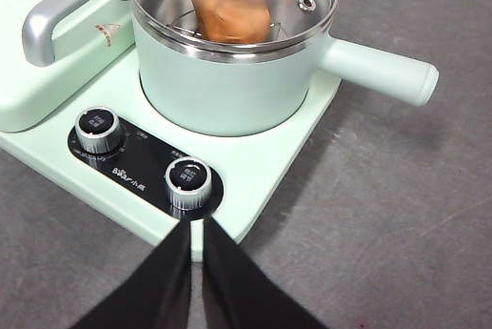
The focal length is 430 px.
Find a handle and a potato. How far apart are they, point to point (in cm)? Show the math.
Handle: pixel (378, 71), depth: about 31.5 cm
Potato: pixel (229, 7), depth: about 32.7 cm
Offset across the image: about 11.9 cm
Depth offset = 32.7 - 31.5 = 1.2 cm
Straight-line distance = sqrt(offset across the image^2 + depth offset^2) = sqrt(11.9^2 + 1.2^2) = 12.0 cm
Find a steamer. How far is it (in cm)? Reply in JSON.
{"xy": [216, 87], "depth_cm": 30.6}
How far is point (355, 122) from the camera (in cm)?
43.7
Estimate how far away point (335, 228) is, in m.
0.36
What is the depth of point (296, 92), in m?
0.34
